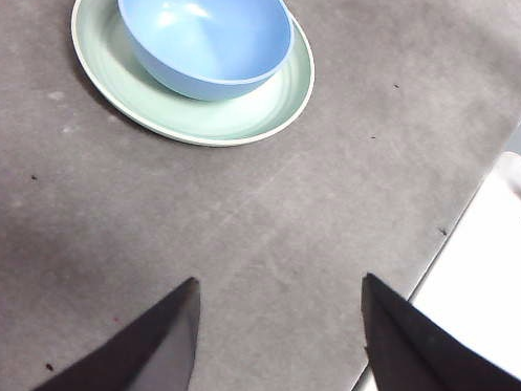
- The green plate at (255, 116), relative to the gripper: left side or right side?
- Left, no doubt.
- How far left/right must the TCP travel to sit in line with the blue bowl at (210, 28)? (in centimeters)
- Should be 6.6 centimeters left.
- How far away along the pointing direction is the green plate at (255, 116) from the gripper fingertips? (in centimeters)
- I'd say 29.3 centimeters.
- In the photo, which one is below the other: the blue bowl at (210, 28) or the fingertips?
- In the photo, the fingertips are below the blue bowl at (210, 28).
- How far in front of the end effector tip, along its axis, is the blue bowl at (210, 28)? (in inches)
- Close to 13.4 inches.
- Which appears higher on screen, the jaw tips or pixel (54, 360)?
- In the picture, the jaw tips appear higher than pixel (54, 360).
